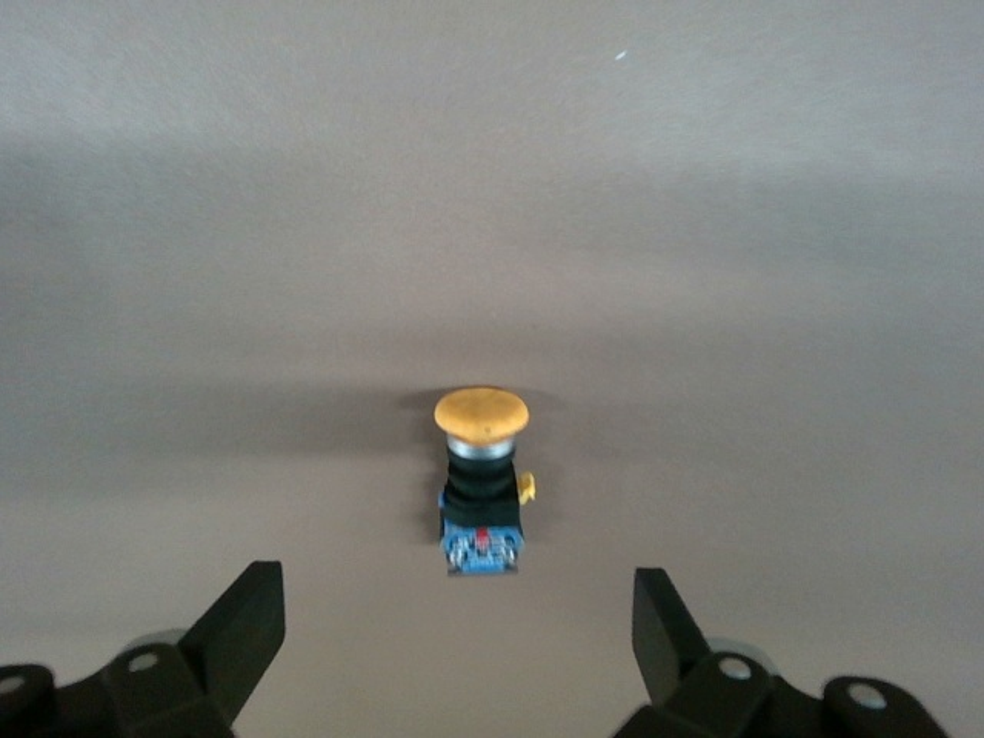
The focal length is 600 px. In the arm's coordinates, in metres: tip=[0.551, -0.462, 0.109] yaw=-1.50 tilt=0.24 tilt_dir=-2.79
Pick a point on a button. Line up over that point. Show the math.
Button: at (483, 480)
Going straight down, the gripper lands at: (457, 463)
Gap right in the picture: about 0.010 m
Gap up in the picture: about -0.009 m
Picture right, in the arm's axes = (cos(yaw), sin(yaw)) = (cos(-1.50), sin(-1.50)) = (0.071, -0.997)
Picture up, in the arm's axes = (-sin(yaw), cos(yaw)) = (0.997, 0.071)
Move = gap right * picture right + gap up * picture up = 0.010 * (0.071, -0.997) + (-0.009) * (0.997, 0.071) = (-0.008, -0.011) m
New position = tip + move = (0.551, -0.462) + (-0.008, -0.011) = (0.543, -0.473) m
Length of the move = sqrt((-0.008)^2 + (-0.011)^2) = 0.014 m
Lined up already (within 0.02 m)? 0.014 < 0.02, so yes
